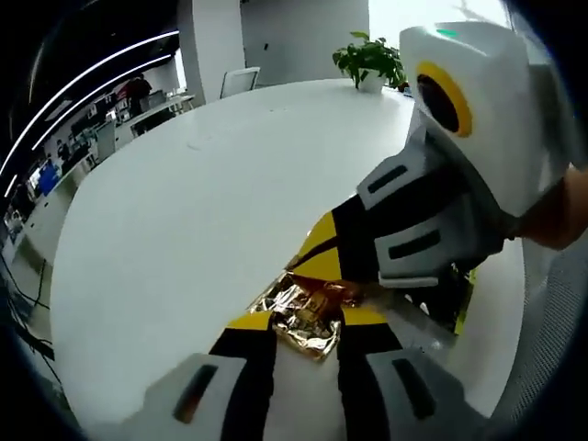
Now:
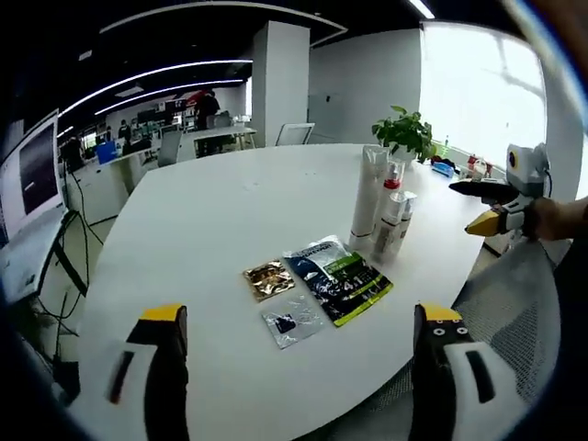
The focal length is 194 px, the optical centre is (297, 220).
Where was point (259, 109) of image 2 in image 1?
[193, 74]
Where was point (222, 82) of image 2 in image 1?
[150, 63]
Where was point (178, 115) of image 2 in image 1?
[111, 111]
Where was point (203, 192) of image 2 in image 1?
[141, 174]
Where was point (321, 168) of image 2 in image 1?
[288, 104]
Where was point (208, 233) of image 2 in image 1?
[157, 238]
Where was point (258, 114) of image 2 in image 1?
[193, 79]
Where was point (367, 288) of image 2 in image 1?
hidden
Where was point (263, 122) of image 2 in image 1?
[200, 86]
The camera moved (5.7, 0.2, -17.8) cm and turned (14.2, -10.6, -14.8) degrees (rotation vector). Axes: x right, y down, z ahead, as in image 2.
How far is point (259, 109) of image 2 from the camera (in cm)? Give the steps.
Same point in image 1: (193, 74)
Lens distortion: too large to triangulate
Depth: about 263.3 cm
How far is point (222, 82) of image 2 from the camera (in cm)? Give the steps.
Same point in image 1: (150, 63)
Lens distortion: too large to triangulate
Depth: about 426.8 cm
